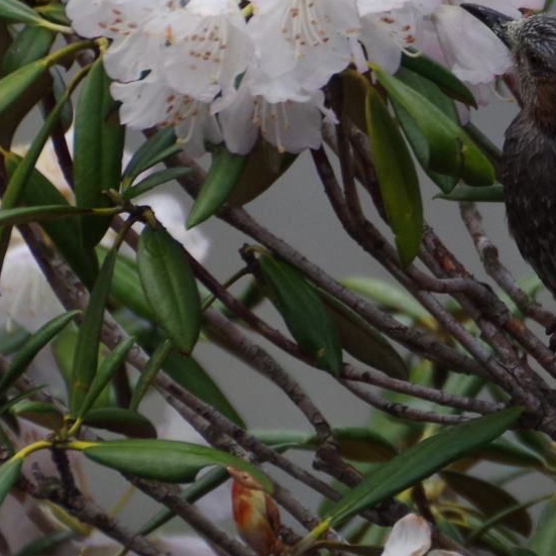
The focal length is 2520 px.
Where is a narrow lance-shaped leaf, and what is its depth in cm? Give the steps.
Pixel: (424, 461)
Endpoints: (327, 518), (520, 408)
Size in the image = sqrt((520 - 327)^2 + (518 - 408)^2) = 222 px
True size: about 8.1 cm
Distance from the camera = focal length * true size / size in the image = 2520 * 8.1 / 222 = 91.9 cm
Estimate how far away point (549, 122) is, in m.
1.020
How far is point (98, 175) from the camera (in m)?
0.899
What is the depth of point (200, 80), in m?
0.838
